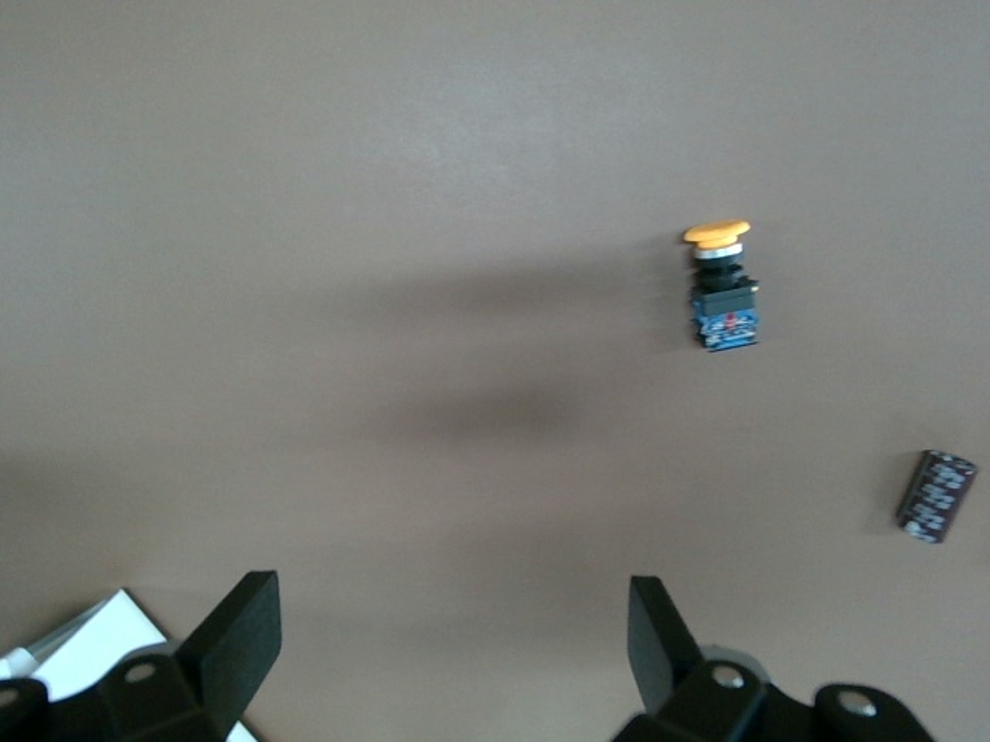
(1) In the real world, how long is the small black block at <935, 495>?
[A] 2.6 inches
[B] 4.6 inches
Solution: [A]
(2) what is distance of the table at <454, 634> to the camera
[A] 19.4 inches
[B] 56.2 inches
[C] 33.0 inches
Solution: [A]
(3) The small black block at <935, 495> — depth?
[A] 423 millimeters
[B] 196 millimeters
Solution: [A]
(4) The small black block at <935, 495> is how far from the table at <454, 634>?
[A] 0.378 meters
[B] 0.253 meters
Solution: [A]
